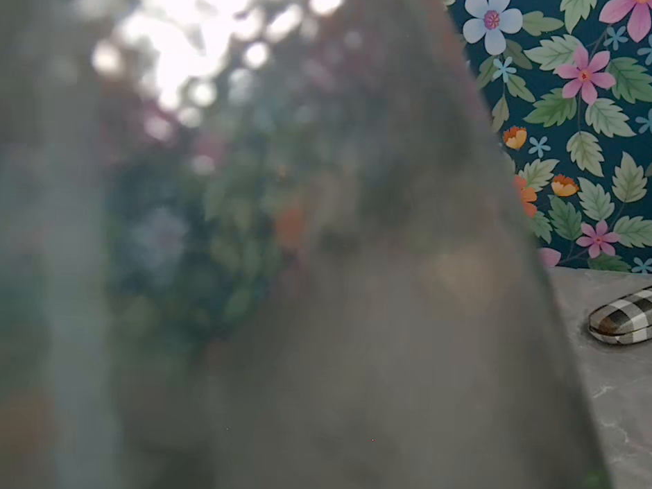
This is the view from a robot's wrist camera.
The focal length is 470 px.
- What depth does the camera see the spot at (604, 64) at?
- The spot at (604, 64) has a depth from the camera of 53.0 cm.
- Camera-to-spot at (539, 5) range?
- The camera depth at the spot at (539, 5) is 54.3 cm.
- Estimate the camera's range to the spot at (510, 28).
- The spot at (510, 28) lies at roughly 57.6 cm from the camera.
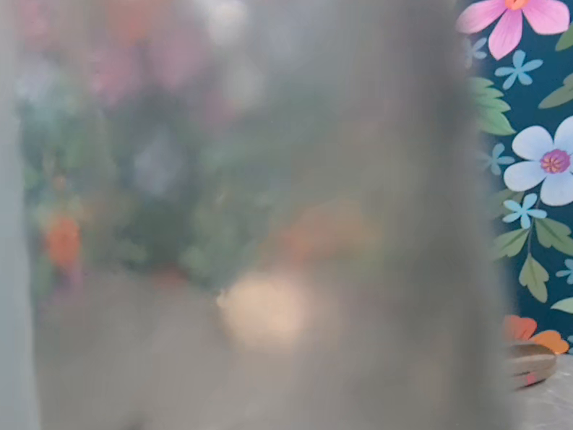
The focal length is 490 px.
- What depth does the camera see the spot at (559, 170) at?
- The spot at (559, 170) has a depth from the camera of 65.4 cm.
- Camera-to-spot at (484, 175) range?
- The camera depth at the spot at (484, 175) is 67.6 cm.
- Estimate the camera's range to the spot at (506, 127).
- The spot at (506, 127) lies at roughly 65.2 cm from the camera.
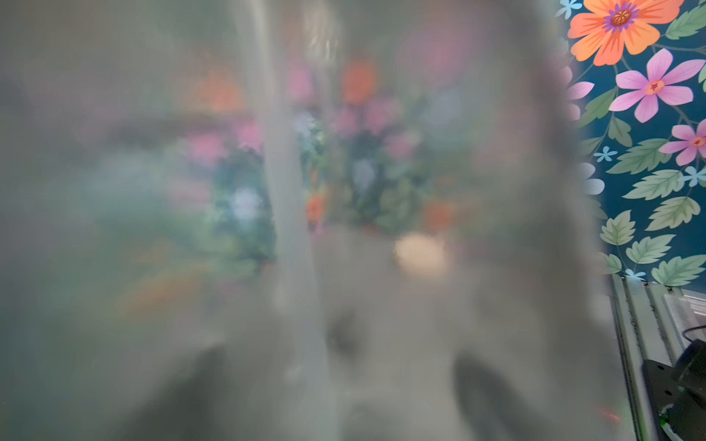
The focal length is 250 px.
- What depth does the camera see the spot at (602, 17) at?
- The spot at (602, 17) has a depth from the camera of 39.7 cm.
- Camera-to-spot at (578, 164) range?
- The camera depth at the spot at (578, 164) is 48.4 cm.
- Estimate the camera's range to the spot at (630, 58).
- The spot at (630, 58) lies at roughly 39.7 cm from the camera.
